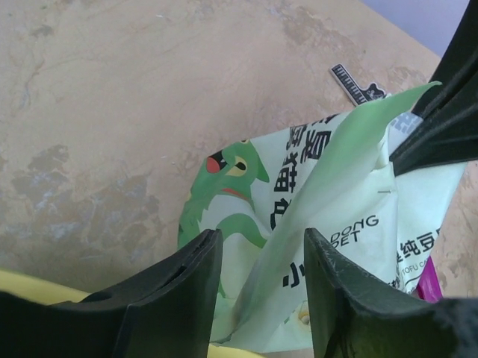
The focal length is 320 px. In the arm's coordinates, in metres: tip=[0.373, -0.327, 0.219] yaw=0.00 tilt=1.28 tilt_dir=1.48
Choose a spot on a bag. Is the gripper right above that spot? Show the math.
Bag: pixel (334, 193)
Spot straight below the gripper: (214, 287)
Gap right in the image ≈ 0.036 m
Gap up in the image ≈ 0.024 m
Image right, in the arm's axes = (cos(yaw), sin(yaw)) = (cos(0.00), sin(0.00)) = (1.000, 0.000)
Image up, in the arm's axes = (-sin(yaw), cos(yaw)) = (0.000, 1.000)
Move = gap right · image right + gap up · image up = 0.036 · (1.000, 0.000) + 0.024 · (0.000, 1.000) = (0.036, 0.024) m
Goal = tip + move = (0.373, -0.327) + (0.036, 0.024) = (0.409, -0.303) m
Length of the move = √(0.036² + 0.024²) = 0.043 m
Lined up (within 0.02 m)? 0.043 ≥ 0.02, so no
